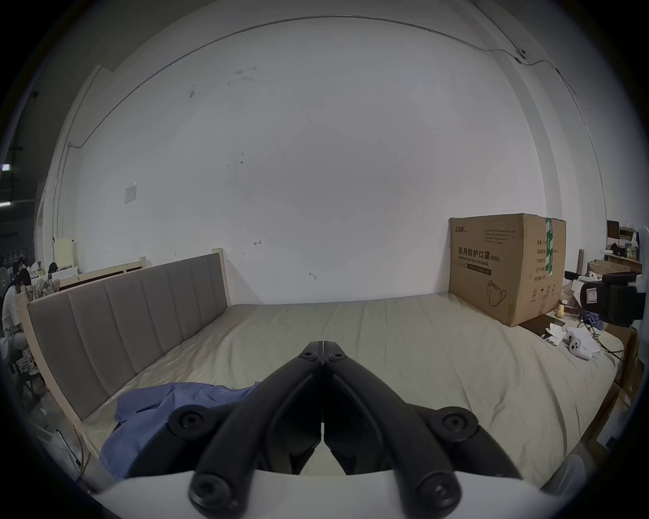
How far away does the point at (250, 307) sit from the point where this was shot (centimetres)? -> 111.5 centimetres from the camera.
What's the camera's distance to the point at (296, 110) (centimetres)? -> Roughly 101.1 centimetres from the viewpoint.
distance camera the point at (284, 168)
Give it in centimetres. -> The point at (284, 168) sits about 107.9 centimetres away.
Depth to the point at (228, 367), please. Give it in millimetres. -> About 530 millimetres.
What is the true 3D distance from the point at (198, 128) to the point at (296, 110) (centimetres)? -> About 77.3 centimetres, straight-line.
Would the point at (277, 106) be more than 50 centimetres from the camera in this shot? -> Yes
